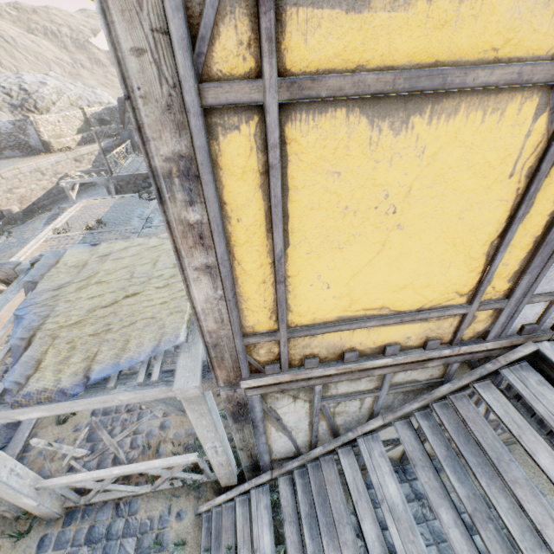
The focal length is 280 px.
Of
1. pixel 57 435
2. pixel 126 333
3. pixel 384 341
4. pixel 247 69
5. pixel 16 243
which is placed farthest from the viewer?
pixel 16 243

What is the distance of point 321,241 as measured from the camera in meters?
1.94

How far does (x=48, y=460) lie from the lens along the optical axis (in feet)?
16.5

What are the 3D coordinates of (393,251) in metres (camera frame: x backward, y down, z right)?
(-2.08, -0.19, 0.88)

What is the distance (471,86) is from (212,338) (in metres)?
2.36

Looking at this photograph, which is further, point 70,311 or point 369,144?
point 70,311

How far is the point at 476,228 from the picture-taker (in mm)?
2070

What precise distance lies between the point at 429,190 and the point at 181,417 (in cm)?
582

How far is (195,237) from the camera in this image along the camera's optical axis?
179 centimetres

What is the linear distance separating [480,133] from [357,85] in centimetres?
87

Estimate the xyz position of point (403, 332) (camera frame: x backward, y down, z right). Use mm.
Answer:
(-2684, 541, 1229)

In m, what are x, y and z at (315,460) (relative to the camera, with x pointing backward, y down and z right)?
(-3.69, 2.44, 0.51)

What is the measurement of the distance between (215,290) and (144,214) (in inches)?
535

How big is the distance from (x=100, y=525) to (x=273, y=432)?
3381 millimetres

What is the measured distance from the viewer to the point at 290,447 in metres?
3.76

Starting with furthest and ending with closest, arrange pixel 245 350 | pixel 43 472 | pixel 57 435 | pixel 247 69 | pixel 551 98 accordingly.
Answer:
pixel 57 435, pixel 43 472, pixel 245 350, pixel 551 98, pixel 247 69

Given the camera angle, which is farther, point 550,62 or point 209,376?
point 209,376

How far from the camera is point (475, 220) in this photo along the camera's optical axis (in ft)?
6.63

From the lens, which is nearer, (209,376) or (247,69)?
(247,69)

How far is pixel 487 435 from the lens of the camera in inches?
108

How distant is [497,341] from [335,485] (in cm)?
249

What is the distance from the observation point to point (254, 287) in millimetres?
2096

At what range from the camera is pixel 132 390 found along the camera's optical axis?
9.11ft
